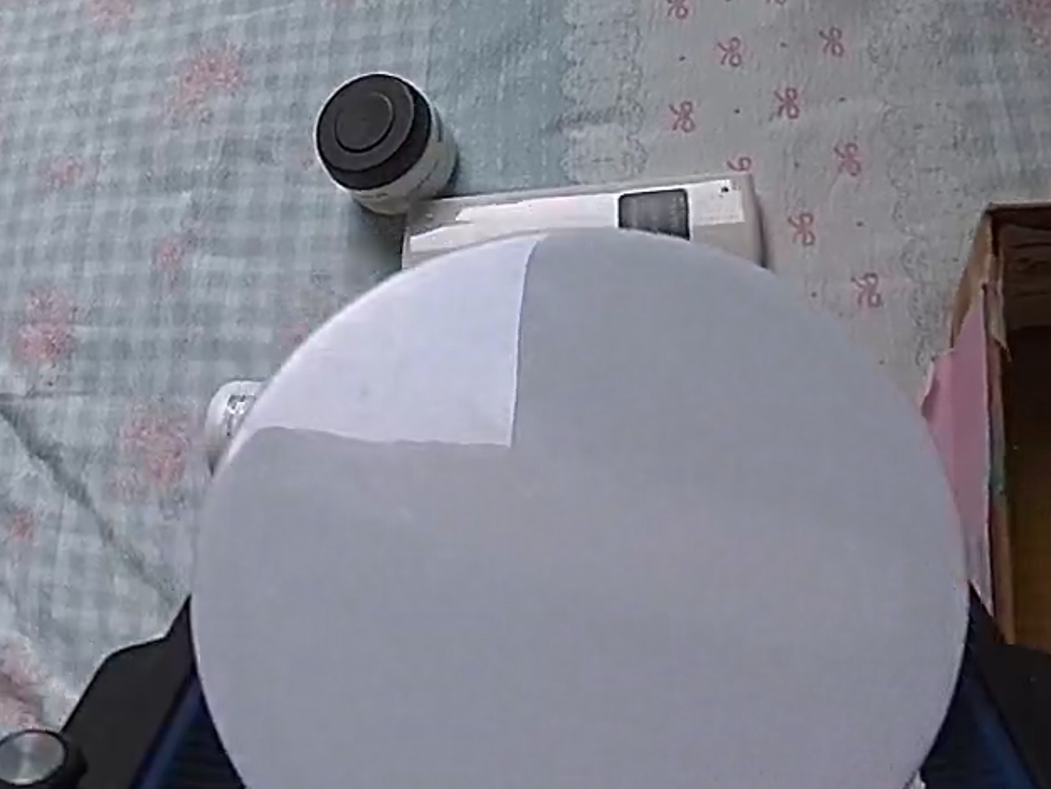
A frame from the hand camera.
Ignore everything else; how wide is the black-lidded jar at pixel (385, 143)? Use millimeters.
~53 mm
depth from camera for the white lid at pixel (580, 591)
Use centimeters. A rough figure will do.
~8 cm
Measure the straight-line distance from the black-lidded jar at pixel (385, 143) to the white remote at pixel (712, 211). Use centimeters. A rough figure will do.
~14 cm
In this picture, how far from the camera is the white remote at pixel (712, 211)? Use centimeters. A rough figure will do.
~43 cm
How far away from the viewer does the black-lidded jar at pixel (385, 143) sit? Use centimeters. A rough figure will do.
~44 cm
